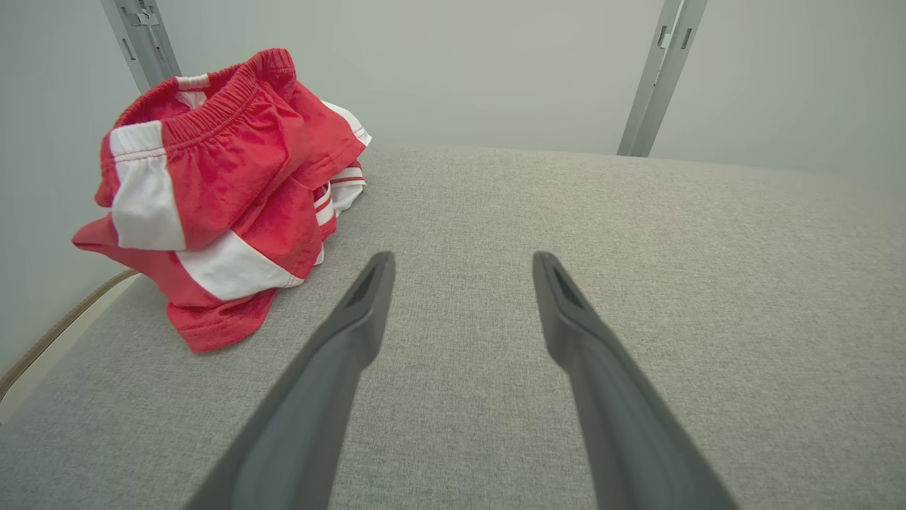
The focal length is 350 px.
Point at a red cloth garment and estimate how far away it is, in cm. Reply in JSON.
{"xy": [231, 168], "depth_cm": 20.8}
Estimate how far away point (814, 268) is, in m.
0.28
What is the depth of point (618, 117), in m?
0.73
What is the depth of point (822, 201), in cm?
38.0
